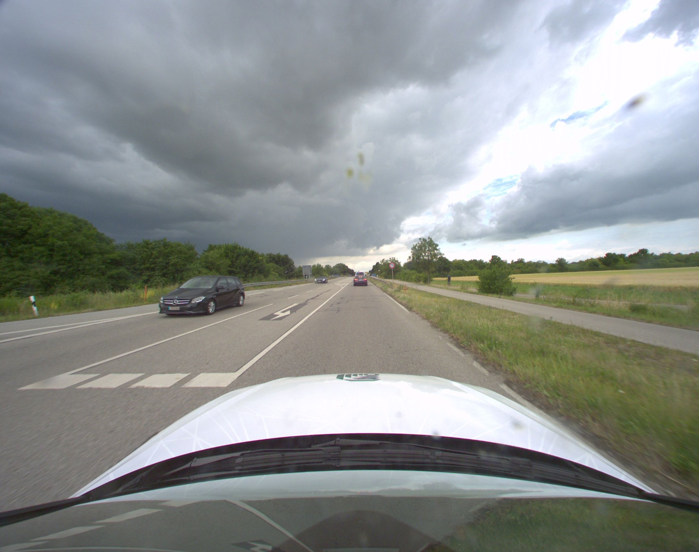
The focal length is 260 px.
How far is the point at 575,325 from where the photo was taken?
22.9 ft

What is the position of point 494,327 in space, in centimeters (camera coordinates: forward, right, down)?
(611, 328, 122)

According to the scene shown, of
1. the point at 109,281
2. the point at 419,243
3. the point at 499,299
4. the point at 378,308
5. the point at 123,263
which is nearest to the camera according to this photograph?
the point at 378,308

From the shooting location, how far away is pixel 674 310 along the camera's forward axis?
30.3 ft

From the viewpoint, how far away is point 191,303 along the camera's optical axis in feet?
33.5

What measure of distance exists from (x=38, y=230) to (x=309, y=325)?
27328 millimetres

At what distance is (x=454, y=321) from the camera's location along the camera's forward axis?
7.09 meters

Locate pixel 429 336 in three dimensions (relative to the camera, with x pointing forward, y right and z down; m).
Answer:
(6.37, 1.83, 1.49)

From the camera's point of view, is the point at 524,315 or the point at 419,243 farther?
the point at 419,243

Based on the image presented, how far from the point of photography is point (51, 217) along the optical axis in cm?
2558

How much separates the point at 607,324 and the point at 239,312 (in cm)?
1241

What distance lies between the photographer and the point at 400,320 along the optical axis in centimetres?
856

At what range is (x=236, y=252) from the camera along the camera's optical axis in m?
41.1

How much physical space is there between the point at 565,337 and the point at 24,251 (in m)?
32.9

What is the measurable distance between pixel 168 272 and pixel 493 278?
1188 inches

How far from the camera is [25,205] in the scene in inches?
898

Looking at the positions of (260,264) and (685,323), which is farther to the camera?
(260,264)

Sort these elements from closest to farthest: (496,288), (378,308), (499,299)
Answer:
1. (378,308)
2. (499,299)
3. (496,288)

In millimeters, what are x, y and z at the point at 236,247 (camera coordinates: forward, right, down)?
(42295, -19003, -4246)

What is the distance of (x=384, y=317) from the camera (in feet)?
30.4

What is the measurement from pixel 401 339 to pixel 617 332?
5.21m

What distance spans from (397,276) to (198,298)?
57572 mm

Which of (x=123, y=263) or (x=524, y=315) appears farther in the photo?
(x=123, y=263)
